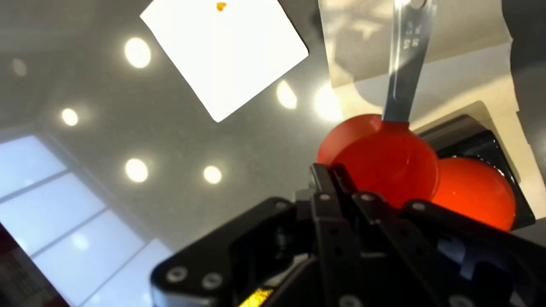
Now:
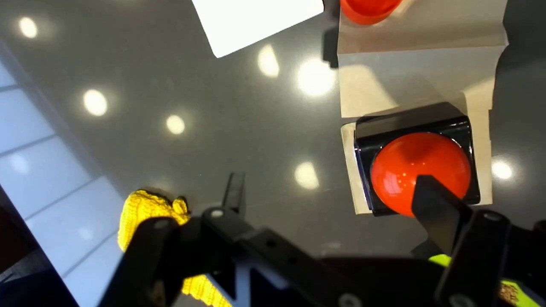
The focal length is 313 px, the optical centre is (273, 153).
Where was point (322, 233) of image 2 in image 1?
hidden
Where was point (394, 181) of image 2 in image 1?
hidden
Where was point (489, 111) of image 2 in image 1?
[516, 113]
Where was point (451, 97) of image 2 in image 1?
[468, 108]
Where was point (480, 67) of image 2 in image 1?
[491, 69]
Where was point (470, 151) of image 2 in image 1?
[504, 166]
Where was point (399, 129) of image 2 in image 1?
hidden
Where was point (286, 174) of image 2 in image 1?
hidden
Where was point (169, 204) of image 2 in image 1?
hidden
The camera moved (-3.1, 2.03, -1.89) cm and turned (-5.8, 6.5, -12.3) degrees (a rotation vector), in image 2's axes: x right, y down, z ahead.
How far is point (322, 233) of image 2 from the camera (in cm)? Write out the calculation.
In image 1: hidden, so can't triangulate
Depth by eye: about 46.9 cm
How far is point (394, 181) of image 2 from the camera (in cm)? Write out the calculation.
In image 1: hidden, so can't triangulate
Depth by eye: about 29.4 cm
